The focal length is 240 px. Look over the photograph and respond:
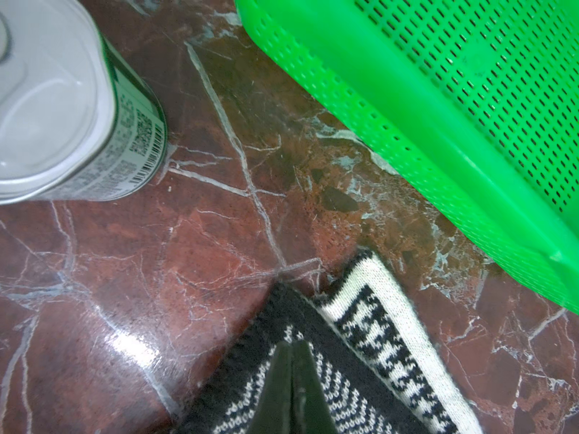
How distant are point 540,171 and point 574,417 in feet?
0.727

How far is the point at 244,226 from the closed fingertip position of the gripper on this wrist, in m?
0.081

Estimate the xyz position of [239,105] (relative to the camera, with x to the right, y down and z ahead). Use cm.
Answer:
(-3.1, -6.5, 15.2)

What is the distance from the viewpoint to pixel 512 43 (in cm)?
18.0

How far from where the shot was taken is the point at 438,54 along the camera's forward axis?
0.167m

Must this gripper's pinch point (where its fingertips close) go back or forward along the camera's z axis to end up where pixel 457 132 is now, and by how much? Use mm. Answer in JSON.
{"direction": "back", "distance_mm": 25}

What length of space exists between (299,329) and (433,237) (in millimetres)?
118

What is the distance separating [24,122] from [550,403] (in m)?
0.399

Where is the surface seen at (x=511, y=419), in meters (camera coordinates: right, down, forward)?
(0.193, 0.165, 0.209)

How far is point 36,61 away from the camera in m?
0.082

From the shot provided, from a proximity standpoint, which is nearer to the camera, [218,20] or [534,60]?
[218,20]

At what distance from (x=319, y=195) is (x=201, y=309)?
4.05 inches

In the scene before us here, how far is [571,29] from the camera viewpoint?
18.9cm

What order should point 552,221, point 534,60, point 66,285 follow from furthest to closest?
point 534,60 > point 66,285 > point 552,221

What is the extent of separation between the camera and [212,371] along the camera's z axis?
0.158 meters

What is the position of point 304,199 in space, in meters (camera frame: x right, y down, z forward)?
(0.010, -0.011, 0.163)

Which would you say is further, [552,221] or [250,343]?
[250,343]

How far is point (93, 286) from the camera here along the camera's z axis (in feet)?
0.469

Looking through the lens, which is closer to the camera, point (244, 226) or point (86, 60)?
point (86, 60)

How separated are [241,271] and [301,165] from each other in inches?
2.99

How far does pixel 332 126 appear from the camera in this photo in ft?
0.536

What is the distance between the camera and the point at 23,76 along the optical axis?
0.269 ft

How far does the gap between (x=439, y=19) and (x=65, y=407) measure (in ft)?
1.087

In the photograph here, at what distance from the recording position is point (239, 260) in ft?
0.516

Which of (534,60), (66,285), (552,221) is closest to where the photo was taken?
(552,221)

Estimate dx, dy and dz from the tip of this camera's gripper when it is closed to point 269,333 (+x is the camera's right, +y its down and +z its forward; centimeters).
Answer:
(-1.4, 2.0, 6.1)

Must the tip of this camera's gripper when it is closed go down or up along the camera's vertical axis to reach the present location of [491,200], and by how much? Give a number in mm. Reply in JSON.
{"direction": "up", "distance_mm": 55}
